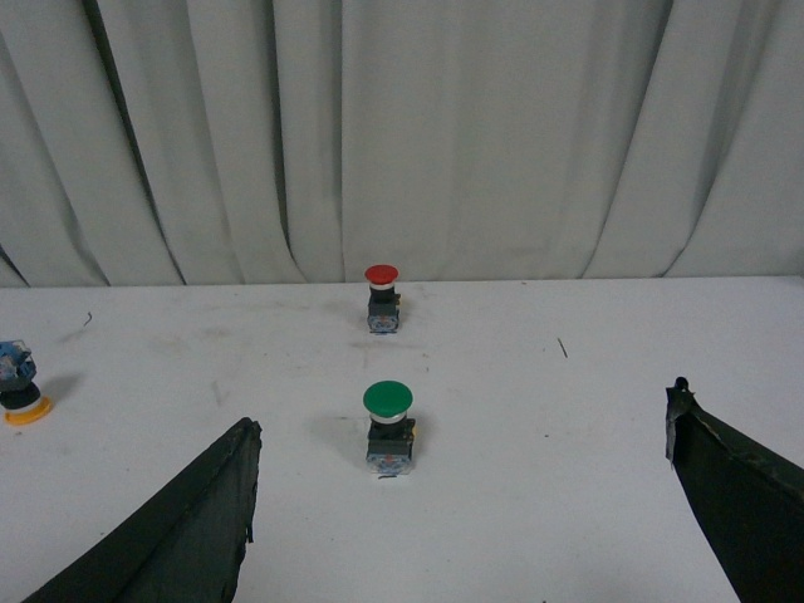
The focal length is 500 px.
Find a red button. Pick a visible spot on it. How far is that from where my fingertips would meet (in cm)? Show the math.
Where the fingertips would meet: pixel (441, 419), depth ~ 10.0 cm
Red button: pixel (381, 275), depth ~ 56.2 cm
Ahead = object depth - fingertip depth = 56.2 - 10.0 = 46.2 cm
Right of the fingertips ~ -3.2 cm
Down from the fingertips ~ -5.8 cm
Straight-line distance = sqrt(ahead**2 + right**2 + down**2) = sqrt(46.2**2 + (-3.2)**2 + (-5.8)**2) = 46.7 cm
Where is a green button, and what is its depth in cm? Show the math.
Pixel: (386, 398)
Edges: (363, 398), (411, 398)
Size in the image = 411 - 363 = 48 px
Physical size ~ 3.7 cm
Depth = focal length * physical size / size in the image = 500 * 3.7 / 48 = 38.5 cm
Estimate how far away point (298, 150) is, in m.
0.573
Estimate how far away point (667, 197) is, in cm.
61.9
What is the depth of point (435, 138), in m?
0.575
